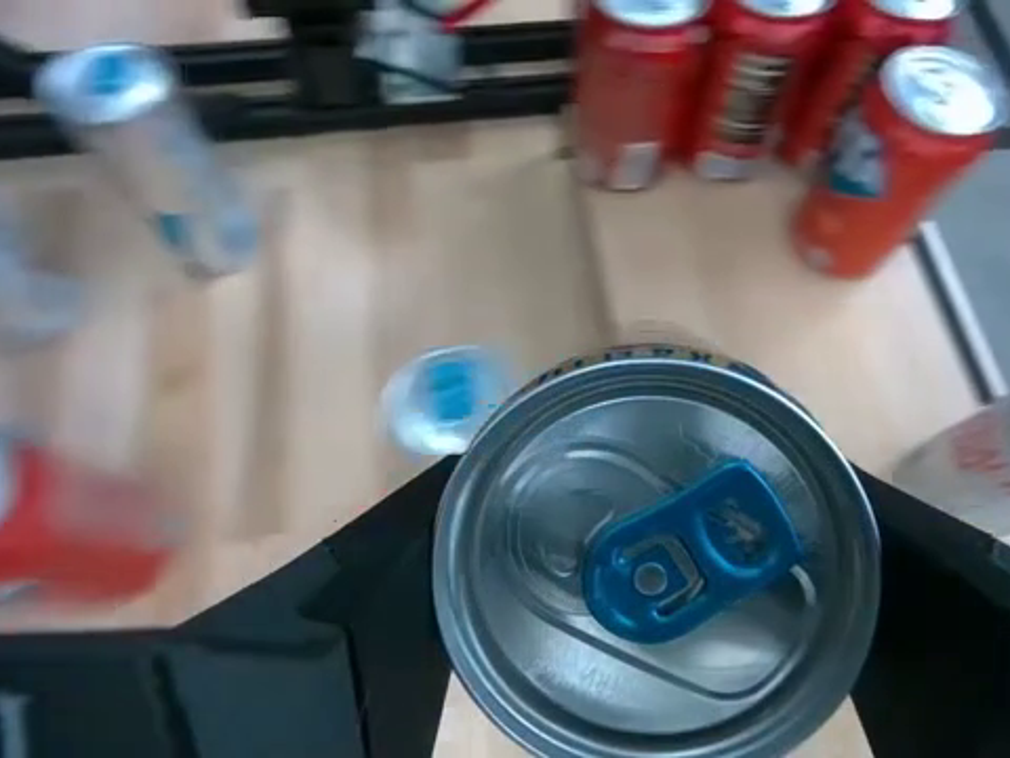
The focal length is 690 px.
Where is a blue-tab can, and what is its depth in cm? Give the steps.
Position in the image: (657, 537)
Endpoints: (436, 549), (878, 549)
Apparent size = 878 - 436 = 442 px
True size ≈ 5.1 cm
Depth = focal length · true size / apparent size = 690 · 5.1 / 442 = 8.0 cm
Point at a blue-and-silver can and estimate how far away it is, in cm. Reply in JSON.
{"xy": [110, 85], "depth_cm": 31.9}
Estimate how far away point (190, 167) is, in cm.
35.7
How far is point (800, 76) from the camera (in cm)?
36.4
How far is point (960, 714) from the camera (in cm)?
6.6
